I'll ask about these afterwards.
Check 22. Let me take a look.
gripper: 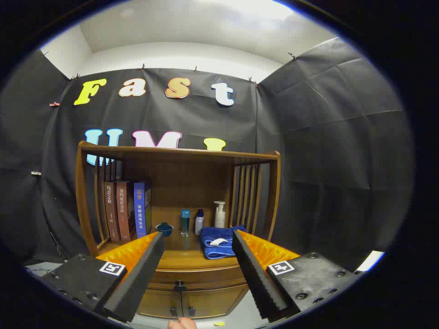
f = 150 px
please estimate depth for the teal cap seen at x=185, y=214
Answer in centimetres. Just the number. 55.1
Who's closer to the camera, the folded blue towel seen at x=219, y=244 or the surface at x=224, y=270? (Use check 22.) surface at x=224, y=270
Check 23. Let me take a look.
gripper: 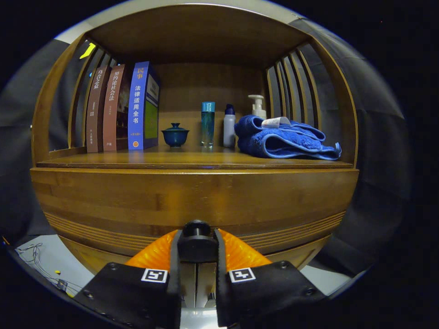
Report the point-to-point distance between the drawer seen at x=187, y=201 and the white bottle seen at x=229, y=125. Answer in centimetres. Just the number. 31.3
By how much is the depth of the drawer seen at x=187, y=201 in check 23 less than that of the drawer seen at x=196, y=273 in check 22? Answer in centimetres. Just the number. 18.0
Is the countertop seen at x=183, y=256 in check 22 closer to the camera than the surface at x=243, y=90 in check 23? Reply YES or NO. YES
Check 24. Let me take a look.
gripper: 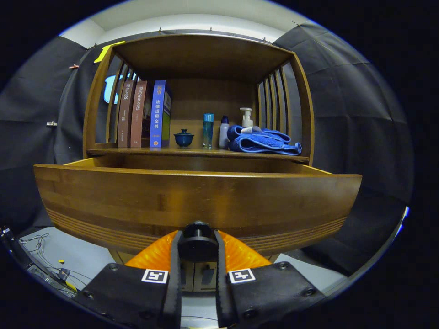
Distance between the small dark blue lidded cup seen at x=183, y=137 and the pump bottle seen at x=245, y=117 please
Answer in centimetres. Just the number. 24.8
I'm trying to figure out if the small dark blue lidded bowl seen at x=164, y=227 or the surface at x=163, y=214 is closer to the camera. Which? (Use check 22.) small dark blue lidded bowl seen at x=164, y=227
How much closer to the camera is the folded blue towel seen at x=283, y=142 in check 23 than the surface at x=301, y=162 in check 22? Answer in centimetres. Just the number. 64.0
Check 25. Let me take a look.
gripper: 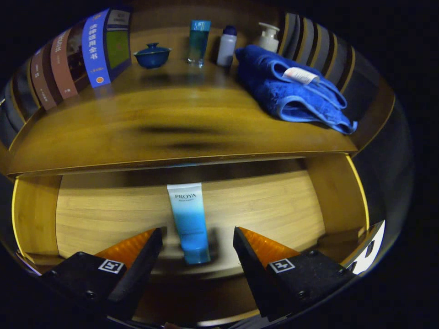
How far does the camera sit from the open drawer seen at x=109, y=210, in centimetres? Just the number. 16.7
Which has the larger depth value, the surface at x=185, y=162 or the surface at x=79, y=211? surface at x=79, y=211
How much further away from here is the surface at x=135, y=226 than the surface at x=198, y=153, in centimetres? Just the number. 6.2
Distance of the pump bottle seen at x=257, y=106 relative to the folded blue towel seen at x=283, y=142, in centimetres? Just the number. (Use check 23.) 24.8
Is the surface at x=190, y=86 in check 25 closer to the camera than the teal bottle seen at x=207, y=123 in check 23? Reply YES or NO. YES
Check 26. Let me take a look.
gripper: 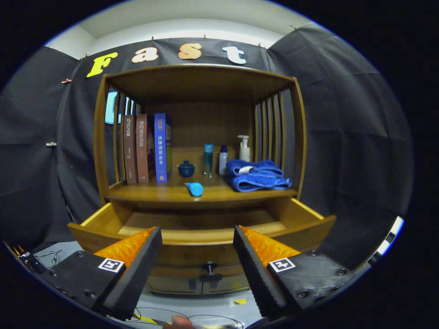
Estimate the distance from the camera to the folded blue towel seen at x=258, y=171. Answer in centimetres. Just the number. 42.3
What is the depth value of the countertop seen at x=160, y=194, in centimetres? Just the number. 35.4
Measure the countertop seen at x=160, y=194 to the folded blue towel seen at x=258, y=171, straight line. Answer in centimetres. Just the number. 28.3
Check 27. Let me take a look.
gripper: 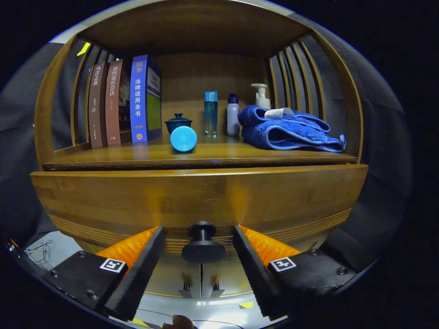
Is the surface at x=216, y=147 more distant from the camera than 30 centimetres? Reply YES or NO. NO
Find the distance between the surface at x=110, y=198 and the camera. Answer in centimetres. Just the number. 11.1
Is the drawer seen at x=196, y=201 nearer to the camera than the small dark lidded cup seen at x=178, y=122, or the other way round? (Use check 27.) drawer
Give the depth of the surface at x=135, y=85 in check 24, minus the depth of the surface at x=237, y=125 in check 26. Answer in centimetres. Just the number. -29.0
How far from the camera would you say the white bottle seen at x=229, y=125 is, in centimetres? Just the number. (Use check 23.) 39.4
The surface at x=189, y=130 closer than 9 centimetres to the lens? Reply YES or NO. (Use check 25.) NO
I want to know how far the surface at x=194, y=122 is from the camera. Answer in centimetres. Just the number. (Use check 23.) 45.7
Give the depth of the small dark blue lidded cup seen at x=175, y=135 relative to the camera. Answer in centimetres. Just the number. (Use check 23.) 35.0
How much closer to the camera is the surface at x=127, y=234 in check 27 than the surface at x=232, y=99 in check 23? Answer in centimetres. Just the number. 33.9
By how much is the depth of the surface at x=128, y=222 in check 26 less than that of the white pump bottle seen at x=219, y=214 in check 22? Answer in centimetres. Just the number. 23.3
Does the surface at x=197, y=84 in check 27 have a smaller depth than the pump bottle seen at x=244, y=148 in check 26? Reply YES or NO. YES
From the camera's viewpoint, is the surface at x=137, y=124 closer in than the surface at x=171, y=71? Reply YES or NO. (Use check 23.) YES
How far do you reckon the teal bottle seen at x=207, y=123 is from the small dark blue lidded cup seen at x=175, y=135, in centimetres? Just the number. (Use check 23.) 9.3
